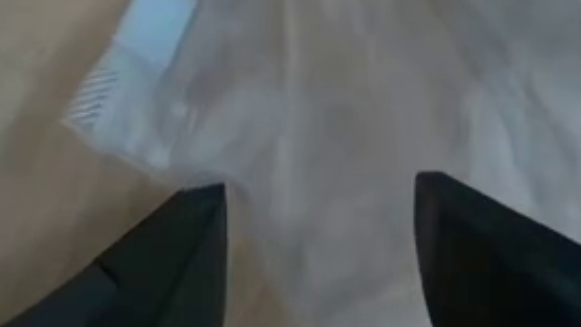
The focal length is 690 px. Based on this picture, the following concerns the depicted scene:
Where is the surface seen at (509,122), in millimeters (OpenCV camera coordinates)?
(53, -10, 168)

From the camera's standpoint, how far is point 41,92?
89 millimetres

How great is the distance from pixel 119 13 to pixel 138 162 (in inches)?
0.89

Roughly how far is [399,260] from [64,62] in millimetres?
75

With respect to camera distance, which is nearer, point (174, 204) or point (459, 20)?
point (174, 204)

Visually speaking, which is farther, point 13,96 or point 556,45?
point 556,45

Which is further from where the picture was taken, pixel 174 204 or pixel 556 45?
pixel 556 45

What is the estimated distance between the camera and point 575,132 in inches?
7.32

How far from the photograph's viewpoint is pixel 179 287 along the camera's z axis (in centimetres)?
7.0

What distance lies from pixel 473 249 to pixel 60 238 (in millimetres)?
51

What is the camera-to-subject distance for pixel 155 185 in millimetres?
99

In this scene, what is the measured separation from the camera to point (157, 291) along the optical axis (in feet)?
0.221

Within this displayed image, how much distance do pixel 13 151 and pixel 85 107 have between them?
0.039 feet

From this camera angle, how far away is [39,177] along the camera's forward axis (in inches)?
3.42

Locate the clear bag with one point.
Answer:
[465, 58]

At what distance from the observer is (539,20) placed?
7.36 inches

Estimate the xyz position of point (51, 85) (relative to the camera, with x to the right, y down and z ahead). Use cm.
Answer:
(-3.2, -1.0, 9.0)

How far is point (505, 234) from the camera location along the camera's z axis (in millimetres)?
83
